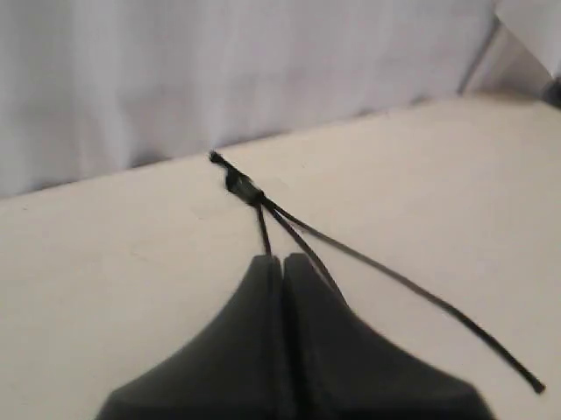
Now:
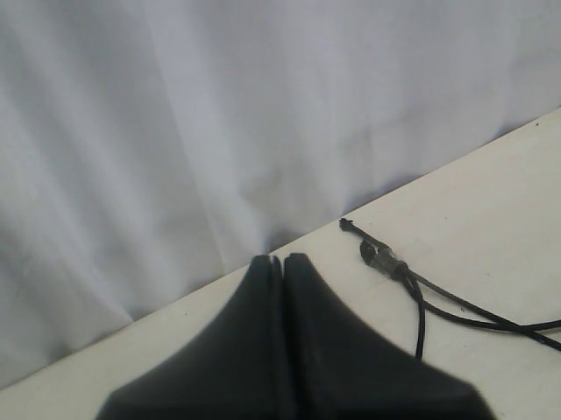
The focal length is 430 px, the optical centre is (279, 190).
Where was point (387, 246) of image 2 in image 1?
[249, 178]
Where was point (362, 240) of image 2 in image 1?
[228, 171]
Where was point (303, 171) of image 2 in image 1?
[184, 92]
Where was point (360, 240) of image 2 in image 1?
[226, 171]
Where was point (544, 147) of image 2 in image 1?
[388, 129]
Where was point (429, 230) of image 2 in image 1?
[289, 173]
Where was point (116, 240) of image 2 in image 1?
out of view
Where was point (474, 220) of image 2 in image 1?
[326, 171]
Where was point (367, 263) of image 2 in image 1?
[229, 190]
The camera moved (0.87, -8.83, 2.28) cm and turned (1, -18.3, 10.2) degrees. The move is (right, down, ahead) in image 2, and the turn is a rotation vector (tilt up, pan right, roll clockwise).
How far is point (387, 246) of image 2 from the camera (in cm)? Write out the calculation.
Same point in image 1: (249, 178)
Lens distortion: small
With the camera's turn undone = (249, 178) rotated by (-1, 18.3, -10.2) degrees = (387, 178)
Shift in y = 178 − 246 = -68 px
Pixels from centre = 178 − 190 = -12 px
Depth = (focal length × move down − pixels from centre × move ahead) ÷ shift = (430 × (-8.83) − (-12) × 2.28) ÷ (-68) = (-3796.9 − (-27.36)) ÷ (-68) = -3769.54 ÷ (-68) = 55.4 cm
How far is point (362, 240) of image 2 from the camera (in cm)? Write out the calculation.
Same point in image 1: (228, 171)
Lens distortion: small
With the camera's turn undone = (228, 171) rotated by (-1, 18.3, -10.2) degrees = (364, 175)
Shift in y = 175 − 240 = -65 px
Pixels from centre = 175 − 190 = -15 px
Depth = (focal length × move down − pixels from centre × move ahead) ÷ shift = (430 × (-8.83) − (-15) × 2.28) ÷ (-65) = (-3796.9 − (-34.2)) ÷ (-65) = -3762.7 ÷ (-65) = 57.9 cm
